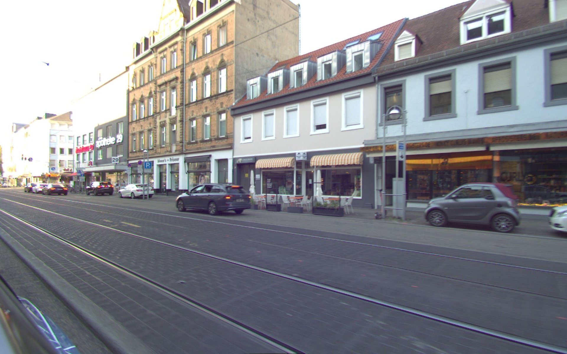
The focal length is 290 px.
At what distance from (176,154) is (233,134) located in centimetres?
826

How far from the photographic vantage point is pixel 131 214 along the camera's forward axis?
43.0ft

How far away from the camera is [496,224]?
928cm

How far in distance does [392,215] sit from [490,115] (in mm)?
5985

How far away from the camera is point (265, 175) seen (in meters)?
22.6

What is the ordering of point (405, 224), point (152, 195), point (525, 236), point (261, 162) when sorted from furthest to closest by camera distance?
1. point (152, 195)
2. point (261, 162)
3. point (405, 224)
4. point (525, 236)

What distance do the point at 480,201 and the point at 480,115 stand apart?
18.1 ft

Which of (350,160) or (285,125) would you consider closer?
(350,160)

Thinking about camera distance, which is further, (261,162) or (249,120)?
(249,120)

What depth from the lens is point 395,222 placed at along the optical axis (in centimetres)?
1144

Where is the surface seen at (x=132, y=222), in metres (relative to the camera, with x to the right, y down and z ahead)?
(-5.25, 1.61, 10.55)

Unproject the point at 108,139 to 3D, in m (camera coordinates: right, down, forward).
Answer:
(-24.74, -5.06, 42.65)

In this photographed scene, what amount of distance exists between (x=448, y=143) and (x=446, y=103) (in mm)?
3647

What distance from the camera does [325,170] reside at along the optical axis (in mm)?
18497

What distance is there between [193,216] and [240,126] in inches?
510

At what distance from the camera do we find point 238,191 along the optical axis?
13.0 metres

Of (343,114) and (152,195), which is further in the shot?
(152,195)

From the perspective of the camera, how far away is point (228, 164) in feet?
81.5

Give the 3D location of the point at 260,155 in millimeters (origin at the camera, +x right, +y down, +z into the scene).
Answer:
(-1426, -1552, 22384)

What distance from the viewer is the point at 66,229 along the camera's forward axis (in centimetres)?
881

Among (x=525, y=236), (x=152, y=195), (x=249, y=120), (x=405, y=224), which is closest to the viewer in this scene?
(x=525, y=236)

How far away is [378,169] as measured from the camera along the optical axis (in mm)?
16214

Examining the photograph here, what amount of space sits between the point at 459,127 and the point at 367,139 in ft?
14.8
